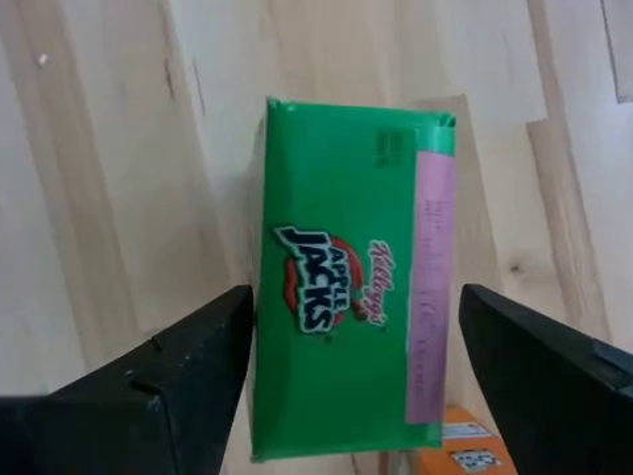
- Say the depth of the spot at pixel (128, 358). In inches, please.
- ~2.7 inches.
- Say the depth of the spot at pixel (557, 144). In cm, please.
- ~22.7 centimeters.
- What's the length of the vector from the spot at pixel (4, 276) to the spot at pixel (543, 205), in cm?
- ~26.5 centimeters.
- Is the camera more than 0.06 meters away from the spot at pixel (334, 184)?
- Yes.
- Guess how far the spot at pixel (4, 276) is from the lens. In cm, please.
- ~19.4 centimeters.
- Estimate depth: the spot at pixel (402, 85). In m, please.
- ~0.215 meters.
